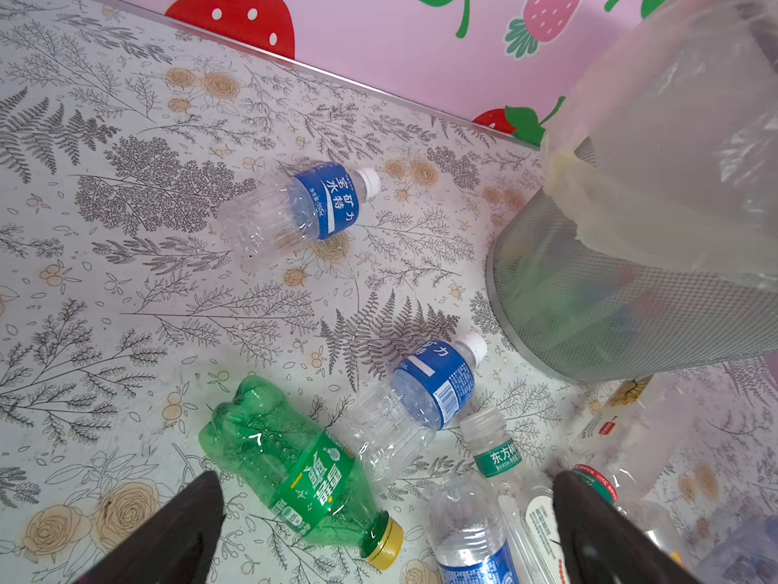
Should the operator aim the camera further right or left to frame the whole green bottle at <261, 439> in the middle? left
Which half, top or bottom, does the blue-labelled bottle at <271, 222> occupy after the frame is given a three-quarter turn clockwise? bottom
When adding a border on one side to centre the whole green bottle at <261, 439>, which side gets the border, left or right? left
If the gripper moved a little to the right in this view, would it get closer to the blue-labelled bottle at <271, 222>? no
